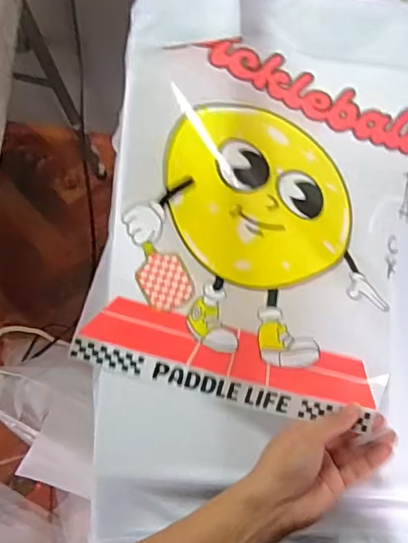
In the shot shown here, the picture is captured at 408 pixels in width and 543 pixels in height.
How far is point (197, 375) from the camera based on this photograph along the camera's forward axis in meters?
0.503

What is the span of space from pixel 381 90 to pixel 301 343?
0.309 metres

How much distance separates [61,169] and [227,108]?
1.151 meters

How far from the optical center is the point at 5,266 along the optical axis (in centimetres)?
159.2

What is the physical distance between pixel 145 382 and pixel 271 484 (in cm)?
18.0

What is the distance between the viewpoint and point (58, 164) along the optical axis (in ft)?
5.390

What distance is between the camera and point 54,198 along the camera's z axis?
5.387 ft

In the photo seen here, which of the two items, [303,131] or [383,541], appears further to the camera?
[303,131]

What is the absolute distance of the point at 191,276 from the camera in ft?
1.747

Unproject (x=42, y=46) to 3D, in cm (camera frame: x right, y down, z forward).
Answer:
(-27.8, -39.0, 118.5)

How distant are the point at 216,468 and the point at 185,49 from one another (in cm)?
40.9

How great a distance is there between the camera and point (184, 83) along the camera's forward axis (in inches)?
22.53

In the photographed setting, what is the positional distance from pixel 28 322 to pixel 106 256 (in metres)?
1.135

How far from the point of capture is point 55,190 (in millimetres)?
1643

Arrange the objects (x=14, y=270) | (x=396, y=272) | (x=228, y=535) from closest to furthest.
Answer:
(x=228, y=535) < (x=396, y=272) < (x=14, y=270)

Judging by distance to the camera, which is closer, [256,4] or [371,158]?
[371,158]

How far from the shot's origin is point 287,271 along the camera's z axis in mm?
491

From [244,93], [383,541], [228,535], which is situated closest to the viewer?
[228,535]

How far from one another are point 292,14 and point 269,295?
1.131ft

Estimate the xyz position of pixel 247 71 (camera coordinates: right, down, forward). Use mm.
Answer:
(53, -192, 592)

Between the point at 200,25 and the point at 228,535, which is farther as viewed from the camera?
the point at 200,25

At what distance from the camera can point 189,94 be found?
22.43 inches

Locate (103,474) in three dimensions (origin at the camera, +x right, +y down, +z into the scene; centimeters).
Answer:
(-9.6, 19.4, 47.9)
